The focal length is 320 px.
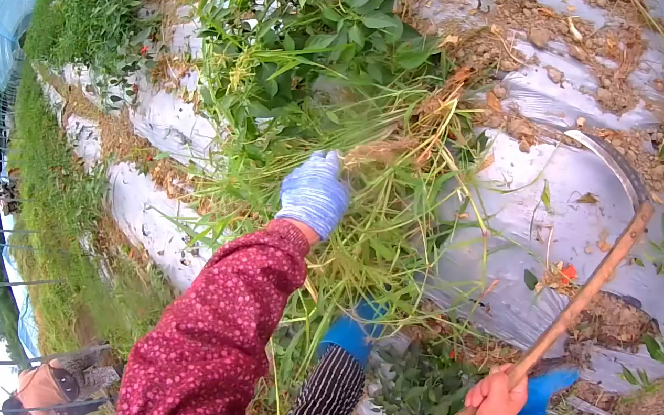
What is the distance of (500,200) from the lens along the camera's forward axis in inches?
21.00

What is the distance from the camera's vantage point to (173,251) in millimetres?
1148

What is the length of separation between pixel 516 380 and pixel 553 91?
1.574ft

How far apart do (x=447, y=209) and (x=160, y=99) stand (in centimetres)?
110.9

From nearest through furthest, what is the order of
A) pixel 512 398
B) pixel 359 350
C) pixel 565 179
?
pixel 512 398 → pixel 565 179 → pixel 359 350

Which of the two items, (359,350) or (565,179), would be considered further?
(359,350)

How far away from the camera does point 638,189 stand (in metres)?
0.33

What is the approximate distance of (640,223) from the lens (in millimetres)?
305

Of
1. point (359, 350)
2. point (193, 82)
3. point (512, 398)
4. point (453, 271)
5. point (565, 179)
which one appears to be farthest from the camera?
point (193, 82)

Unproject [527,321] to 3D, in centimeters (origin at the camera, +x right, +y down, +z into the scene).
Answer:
(39.8, 23.7, 54.3)

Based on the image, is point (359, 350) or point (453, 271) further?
point (359, 350)

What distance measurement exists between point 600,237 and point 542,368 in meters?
0.35

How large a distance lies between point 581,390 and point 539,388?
0.638 feet

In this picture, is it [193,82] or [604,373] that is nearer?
[604,373]

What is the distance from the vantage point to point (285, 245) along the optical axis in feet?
1.11

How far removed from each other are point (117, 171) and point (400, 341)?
163.7 centimetres

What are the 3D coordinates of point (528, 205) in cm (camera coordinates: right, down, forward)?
(35.0, -0.5, 49.9)

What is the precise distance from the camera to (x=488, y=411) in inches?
12.31

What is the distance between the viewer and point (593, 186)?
43.3 cm

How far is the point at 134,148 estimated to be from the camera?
1.42 meters

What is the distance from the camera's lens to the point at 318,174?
390mm

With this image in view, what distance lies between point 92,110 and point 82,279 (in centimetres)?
126.0

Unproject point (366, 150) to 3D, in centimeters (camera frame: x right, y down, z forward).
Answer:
(4.1, -6.9, 38.6)
